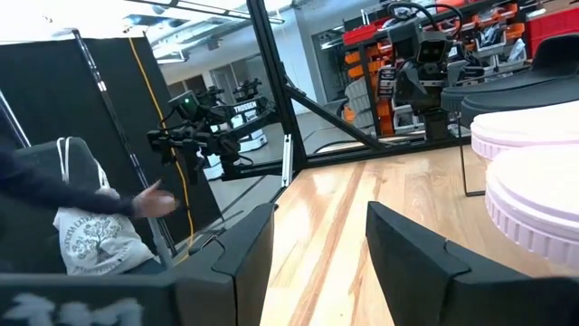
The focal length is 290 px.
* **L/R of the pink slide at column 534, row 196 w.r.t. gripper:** right
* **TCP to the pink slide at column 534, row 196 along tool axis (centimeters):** 1.2
